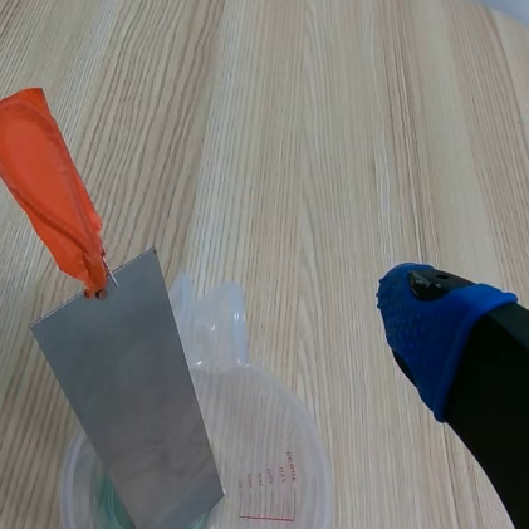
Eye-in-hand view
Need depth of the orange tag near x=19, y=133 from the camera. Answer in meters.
0.117
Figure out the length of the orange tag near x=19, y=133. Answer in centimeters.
5.3
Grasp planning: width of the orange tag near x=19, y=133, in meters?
0.016
